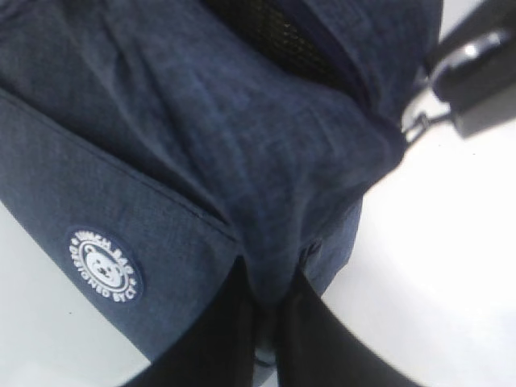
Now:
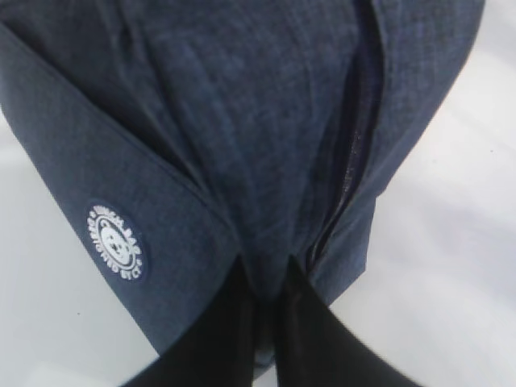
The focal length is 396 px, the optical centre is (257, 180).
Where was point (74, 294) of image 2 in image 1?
[67, 306]
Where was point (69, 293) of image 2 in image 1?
[62, 305]
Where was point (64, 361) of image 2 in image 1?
[56, 374]
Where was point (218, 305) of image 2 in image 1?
on the gripper
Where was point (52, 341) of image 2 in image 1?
[43, 353]
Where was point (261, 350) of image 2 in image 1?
on the gripper
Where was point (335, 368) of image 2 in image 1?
on the gripper
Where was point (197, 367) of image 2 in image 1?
on the gripper
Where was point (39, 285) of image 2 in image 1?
[31, 296]
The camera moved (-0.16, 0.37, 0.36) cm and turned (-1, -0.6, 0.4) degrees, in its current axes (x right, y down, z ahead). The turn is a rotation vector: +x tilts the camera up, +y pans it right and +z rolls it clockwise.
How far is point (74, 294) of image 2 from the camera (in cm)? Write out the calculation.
Same point in image 1: (67, 306)
Lens distortion: small
With the camera's turn undone = (67, 306) rotated by (1, 0.6, -0.4) degrees = (74, 299)
Parallax in y = 299 - 294 = 5 px, too small to triangulate
Estimated depth: about 22.7 cm
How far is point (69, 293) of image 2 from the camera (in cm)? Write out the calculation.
Same point in image 1: (62, 305)
Lens distortion: small
With the camera's turn undone = (62, 305) rotated by (1, 0.6, -0.4) degrees = (69, 298)
Parallax in y = 298 - 293 = 5 px, too small to triangulate
Estimated depth: about 22.7 cm
